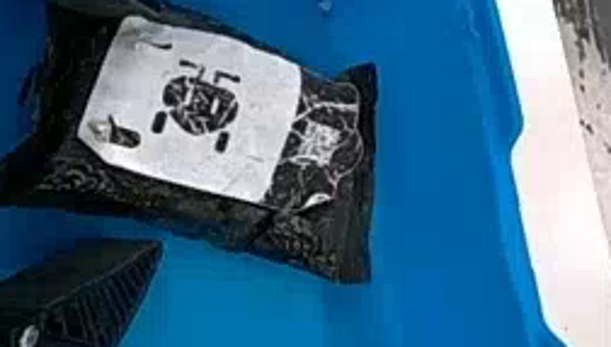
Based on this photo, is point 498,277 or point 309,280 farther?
point 309,280

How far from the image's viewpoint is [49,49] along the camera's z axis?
0.18 metres

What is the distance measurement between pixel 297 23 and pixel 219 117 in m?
0.09

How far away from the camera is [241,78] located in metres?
0.19

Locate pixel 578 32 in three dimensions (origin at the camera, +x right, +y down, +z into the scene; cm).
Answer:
(95.1, -48.9, 173.5)

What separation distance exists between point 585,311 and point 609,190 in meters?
1.60

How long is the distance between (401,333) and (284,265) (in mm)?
61

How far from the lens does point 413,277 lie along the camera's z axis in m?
0.23

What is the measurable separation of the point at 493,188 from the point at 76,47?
15.9cm

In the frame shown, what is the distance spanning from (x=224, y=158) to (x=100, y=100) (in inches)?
1.77

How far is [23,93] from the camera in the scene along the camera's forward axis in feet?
0.63

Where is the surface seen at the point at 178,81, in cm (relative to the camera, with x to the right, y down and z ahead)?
(-4.4, -3.3, 18.5)

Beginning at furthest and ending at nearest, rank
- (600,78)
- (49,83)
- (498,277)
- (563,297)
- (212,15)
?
(600,78)
(563,297)
(212,15)
(498,277)
(49,83)

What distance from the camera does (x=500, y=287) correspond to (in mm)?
202

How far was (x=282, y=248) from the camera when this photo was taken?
20.4 cm

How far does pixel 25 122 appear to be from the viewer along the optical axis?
7.68 inches

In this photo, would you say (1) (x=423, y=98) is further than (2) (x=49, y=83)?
Yes

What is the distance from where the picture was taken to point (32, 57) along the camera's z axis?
200 millimetres

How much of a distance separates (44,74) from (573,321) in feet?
1.05

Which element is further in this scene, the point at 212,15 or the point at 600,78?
the point at 600,78

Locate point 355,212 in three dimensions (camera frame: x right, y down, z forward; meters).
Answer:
(0.021, 0.016, 0.218)

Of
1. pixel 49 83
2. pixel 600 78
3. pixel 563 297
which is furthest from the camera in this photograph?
pixel 600 78

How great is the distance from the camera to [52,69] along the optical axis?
0.18 metres
